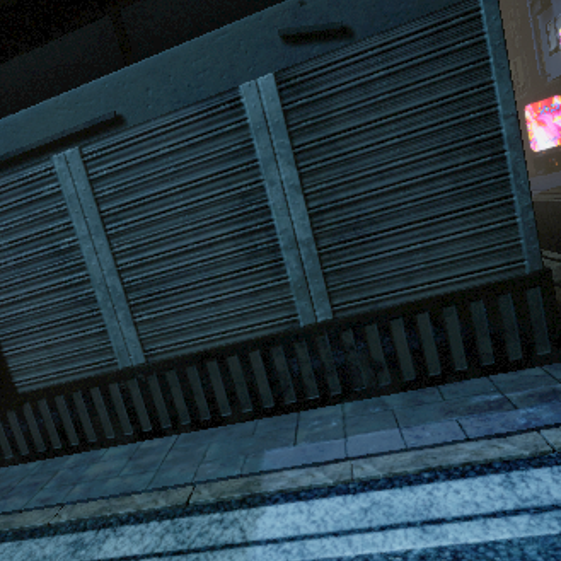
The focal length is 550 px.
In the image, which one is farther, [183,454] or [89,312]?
[89,312]

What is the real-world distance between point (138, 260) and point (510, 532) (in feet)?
12.2

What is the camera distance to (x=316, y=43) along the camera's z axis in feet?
16.1

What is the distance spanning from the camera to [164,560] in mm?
3289

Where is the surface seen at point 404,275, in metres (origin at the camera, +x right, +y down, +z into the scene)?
(1.04, -0.01, 5.05)

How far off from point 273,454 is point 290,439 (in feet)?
0.94

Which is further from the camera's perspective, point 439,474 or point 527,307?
point 527,307

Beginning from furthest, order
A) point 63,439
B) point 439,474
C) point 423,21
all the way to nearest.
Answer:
point 63,439, point 423,21, point 439,474

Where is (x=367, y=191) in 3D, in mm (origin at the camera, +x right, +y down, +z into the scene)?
(694, -724, 4981)

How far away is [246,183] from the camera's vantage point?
5034mm

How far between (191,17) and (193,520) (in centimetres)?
522

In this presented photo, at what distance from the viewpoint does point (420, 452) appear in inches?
158

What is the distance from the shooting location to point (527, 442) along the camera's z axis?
3.86 metres

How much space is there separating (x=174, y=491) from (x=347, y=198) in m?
2.89

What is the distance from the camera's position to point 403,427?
444cm

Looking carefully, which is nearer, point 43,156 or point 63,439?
point 43,156

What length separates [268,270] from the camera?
513 cm

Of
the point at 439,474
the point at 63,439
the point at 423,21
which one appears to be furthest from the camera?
the point at 63,439

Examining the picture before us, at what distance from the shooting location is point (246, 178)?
5.03m

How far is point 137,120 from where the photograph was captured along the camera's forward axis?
200 inches

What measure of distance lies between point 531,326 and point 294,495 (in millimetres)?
2570

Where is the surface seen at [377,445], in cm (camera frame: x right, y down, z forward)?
(71, 127, 420)

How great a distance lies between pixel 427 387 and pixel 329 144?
7.64 feet
